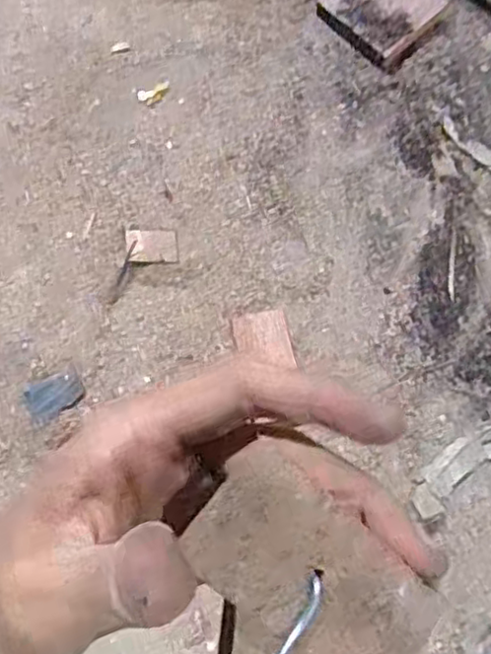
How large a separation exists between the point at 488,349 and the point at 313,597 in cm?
33.9

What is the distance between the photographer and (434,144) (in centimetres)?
52.8

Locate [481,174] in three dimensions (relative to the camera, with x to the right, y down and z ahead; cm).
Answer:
(18.3, -11.9, 52.2)

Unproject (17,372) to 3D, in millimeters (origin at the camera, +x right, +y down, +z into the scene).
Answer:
(-154, 31, 452)

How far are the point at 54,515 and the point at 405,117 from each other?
0.446m

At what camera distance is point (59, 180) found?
19.81 inches

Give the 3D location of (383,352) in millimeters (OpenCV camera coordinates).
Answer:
(95, 18, 470)

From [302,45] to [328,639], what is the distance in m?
0.495

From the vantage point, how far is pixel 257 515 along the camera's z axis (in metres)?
0.163

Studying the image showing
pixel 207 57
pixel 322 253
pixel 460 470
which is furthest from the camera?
pixel 207 57

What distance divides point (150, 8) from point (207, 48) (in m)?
0.066

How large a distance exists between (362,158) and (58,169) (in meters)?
0.235

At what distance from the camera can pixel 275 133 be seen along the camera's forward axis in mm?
525

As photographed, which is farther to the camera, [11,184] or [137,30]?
[137,30]

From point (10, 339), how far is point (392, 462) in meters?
0.268

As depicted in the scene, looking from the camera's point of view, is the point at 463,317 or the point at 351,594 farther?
the point at 463,317

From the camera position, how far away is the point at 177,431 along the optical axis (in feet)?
0.662

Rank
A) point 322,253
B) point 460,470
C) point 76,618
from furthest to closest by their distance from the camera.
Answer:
point 322,253, point 460,470, point 76,618

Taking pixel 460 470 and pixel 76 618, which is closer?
pixel 76 618

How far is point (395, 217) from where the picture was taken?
507mm

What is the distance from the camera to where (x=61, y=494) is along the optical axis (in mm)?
196

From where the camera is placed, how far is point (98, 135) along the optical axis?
1.693 ft

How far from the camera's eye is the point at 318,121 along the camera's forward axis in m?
0.534
